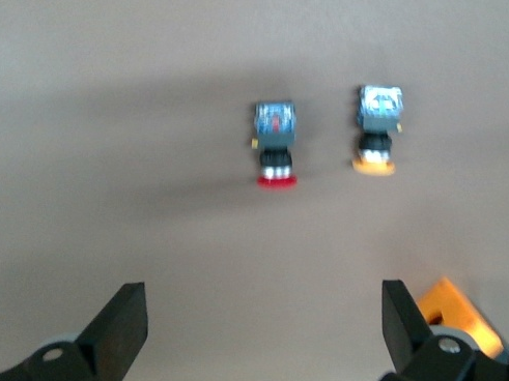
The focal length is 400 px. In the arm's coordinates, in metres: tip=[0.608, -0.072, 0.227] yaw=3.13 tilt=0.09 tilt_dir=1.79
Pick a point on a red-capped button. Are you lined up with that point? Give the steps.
Red-capped button: at (276, 143)
Spot straight below the gripper: (271, 163)
Gap right in the picture: about 0.005 m
Gap up in the picture: about 0.019 m
Picture right, in the arm's axes = (cos(yaw), sin(yaw)) = (cos(3.13), sin(3.13)) = (-1.000, 0.012)
Picture up, in the arm's axes = (-sin(yaw), cos(yaw)) = (-0.012, -1.000)
Move = gap right * picture right + gap up * picture up = 0.005 * (-1.000, 0.012) + 0.019 * (-0.012, -1.000) = (-0.005, -0.019) m
New position = tip + move = (0.608, -0.072) + (-0.005, -0.019) = (0.603, -0.091) m
Length of the move = sqrt((-0.005)^2 + (-0.019)^2) = 0.01965 m
Lined up (within 0.02 m)? 0.01965 < 0.02, so yes
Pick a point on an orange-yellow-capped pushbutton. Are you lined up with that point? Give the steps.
Orange-yellow-capped pushbutton: at (379, 129)
Spot straight below the gripper: (271, 163)
Gap right in the picture: about 0.097 m
Gap up in the picture: about 0.030 m
Picture right, in the arm's axes = (cos(yaw), sin(yaw)) = (cos(3.13), sin(3.13)) = (-1.000, 0.012)
Picture up, in the arm's axes = (-sin(yaw), cos(yaw)) = (-0.012, -1.000)
Move = gap right * picture right + gap up * picture up = 0.097 * (-1.000, 0.012) + 0.030 * (-0.012, -1.000) = (-0.097, -0.029) m
New position = tip + move = (0.608, -0.072) + (-0.097, -0.029) = (0.511, -0.101) m
Length of the move = sqrt((-0.097)^2 + (-0.029)^2) = 0.101 m
Lined up (within 0.02 m)? 0.101 >= 0.02, so no
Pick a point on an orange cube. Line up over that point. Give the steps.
Orange cube: at (461, 317)
Spot straight below the gripper: (271, 163)
Gap right in the picture: about 0.174 m
Gap up in the picture: about -0.143 m
Picture right, in the arm's axes = (cos(yaw), sin(yaw)) = (cos(3.13), sin(3.13)) = (-1.000, 0.012)
Picture up, in the arm's axes = (-sin(yaw), cos(yaw)) = (-0.012, -1.000)
Move = gap right * picture right + gap up * picture up = 0.174 * (-1.000, 0.012) + (-0.143) * (-0.012, -1.000) = (-0.172, 0.145) m
New position = tip + move = (0.608, -0.072) + (-0.172, 0.145) = (0.436, 0.073) m
Length of the move = sqrt((-0.172)^2 + 0.145^2) = 0.225 m
Lined up before the move (within 0.02 m)? 0.225 >= 0.02, so no
